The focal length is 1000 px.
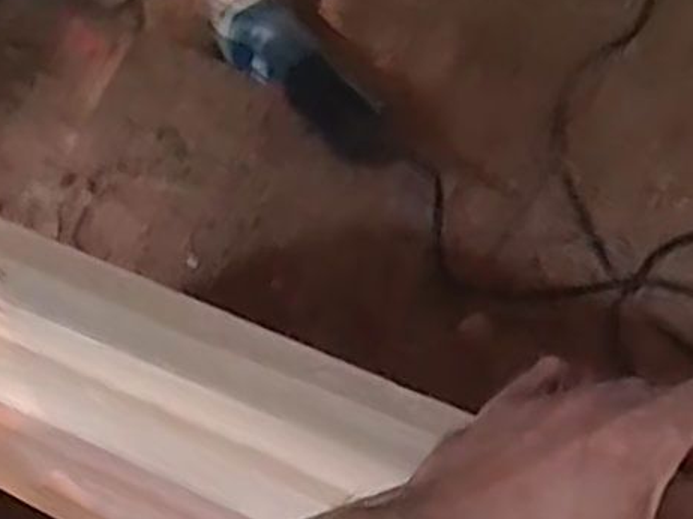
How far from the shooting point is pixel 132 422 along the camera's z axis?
1.525 feet

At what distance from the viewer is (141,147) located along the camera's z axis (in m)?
0.97

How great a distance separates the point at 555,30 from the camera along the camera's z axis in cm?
109.9

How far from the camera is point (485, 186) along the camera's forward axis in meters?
0.95

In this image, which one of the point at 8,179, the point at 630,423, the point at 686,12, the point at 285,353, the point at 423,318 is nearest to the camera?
the point at 630,423

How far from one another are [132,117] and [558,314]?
0.45 m

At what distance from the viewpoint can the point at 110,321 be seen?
43.5cm

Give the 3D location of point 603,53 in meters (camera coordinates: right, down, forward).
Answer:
(0.258, -0.205, 1.083)

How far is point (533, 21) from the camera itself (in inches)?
43.66

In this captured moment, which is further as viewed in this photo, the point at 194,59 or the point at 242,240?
the point at 194,59

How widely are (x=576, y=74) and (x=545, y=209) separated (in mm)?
191

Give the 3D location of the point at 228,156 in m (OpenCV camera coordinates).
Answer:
(-0.114, -0.097, 0.972)

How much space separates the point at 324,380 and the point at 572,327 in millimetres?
489

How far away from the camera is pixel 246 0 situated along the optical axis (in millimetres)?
1007

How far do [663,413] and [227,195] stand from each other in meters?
0.65

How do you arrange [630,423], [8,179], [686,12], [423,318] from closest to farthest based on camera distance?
[630,423] → [423,318] → [8,179] → [686,12]

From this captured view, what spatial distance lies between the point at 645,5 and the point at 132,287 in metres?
0.85

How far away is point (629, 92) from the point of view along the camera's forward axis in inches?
41.20

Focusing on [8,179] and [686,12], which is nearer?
[8,179]

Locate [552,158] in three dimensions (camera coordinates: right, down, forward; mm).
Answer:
(191, -92, 984)

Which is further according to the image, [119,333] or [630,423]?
[119,333]

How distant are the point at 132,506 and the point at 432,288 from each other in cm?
39.9

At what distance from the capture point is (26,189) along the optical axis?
0.93 m
